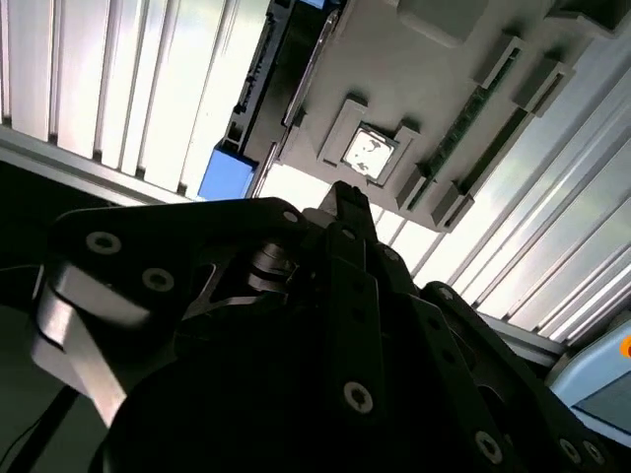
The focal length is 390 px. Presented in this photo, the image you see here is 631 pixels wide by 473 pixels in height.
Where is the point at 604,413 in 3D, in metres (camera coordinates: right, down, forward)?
(0.322, 0.199, 0.428)

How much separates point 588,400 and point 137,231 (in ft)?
1.677

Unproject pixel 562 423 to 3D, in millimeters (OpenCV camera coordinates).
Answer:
(57, 43, 88)

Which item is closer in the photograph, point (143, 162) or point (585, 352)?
point (143, 162)

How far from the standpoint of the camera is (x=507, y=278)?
39.0cm

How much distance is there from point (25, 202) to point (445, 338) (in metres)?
0.434

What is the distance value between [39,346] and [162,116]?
0.286 metres

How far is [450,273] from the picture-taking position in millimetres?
393

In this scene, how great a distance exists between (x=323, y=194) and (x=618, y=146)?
0.245 metres

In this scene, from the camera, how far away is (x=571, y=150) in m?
0.318

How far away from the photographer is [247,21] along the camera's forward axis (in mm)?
285

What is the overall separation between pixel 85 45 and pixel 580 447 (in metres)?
0.376

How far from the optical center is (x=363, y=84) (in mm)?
295

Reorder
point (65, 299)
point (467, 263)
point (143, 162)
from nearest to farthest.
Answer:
1. point (65, 299)
2. point (143, 162)
3. point (467, 263)

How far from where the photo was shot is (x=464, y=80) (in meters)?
0.288

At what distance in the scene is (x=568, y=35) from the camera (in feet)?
0.879

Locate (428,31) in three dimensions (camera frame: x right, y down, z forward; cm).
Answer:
(4.5, -8.0, 15.3)

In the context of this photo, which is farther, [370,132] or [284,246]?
[370,132]

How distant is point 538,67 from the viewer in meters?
0.275

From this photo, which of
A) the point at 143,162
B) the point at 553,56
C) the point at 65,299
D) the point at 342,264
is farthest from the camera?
the point at 143,162

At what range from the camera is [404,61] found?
0.934 ft

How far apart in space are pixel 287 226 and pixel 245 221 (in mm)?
13

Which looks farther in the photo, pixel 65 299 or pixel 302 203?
pixel 302 203
